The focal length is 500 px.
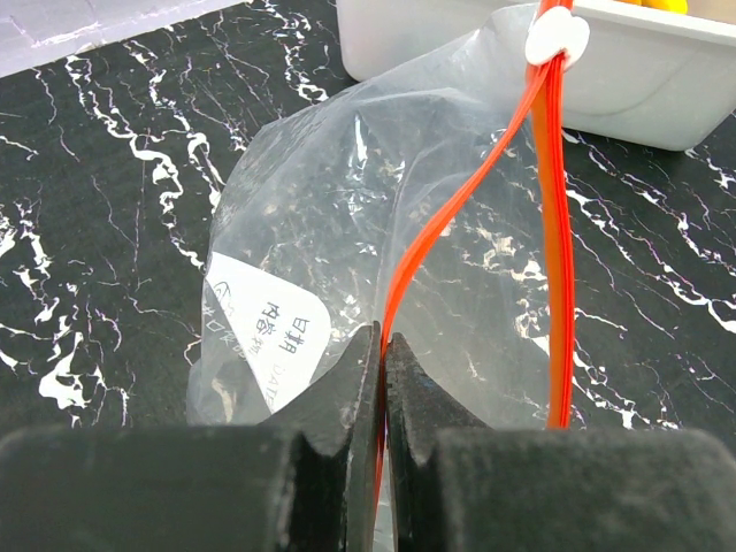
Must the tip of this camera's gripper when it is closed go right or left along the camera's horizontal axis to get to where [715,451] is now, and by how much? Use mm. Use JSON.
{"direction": "right", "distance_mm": 19}

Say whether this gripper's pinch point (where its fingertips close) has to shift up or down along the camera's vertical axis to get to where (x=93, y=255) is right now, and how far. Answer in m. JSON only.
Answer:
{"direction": "up", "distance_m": 0.036}

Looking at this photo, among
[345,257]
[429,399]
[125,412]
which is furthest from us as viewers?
[345,257]

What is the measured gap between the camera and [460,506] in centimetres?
3.2

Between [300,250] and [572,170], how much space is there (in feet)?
0.90

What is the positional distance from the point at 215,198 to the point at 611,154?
0.38 metres

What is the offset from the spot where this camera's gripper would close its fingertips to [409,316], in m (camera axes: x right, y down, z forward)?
(0.029, 0.012, 0.242)

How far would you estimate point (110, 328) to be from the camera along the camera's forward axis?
377 millimetres

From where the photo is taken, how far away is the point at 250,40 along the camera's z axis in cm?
55.2

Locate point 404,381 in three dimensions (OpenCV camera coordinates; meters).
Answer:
(0.008, 0.022, 0.103)

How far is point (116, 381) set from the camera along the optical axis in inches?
14.05

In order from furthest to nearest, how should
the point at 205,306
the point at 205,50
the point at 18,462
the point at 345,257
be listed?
the point at 205,50, the point at 345,257, the point at 205,306, the point at 18,462

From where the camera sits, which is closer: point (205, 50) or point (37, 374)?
point (37, 374)

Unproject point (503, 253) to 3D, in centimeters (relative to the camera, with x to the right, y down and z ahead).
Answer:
(11.7, -1.9, 42.4)

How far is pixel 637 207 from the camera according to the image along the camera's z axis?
45.5 cm

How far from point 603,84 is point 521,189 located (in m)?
0.11

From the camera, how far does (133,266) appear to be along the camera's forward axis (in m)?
0.40

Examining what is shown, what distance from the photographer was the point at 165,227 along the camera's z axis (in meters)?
0.42

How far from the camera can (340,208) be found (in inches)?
16.64

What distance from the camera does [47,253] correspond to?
0.41 meters

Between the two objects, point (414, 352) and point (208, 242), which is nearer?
point (414, 352)

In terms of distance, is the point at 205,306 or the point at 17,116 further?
the point at 17,116

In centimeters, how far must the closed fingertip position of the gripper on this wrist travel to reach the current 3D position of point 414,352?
23.2

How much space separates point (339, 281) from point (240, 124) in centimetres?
20.1

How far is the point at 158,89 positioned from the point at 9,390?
0.31 m

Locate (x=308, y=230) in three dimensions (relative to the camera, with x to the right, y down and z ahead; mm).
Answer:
(-48, -37, 411)

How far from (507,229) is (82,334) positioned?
13.84 inches
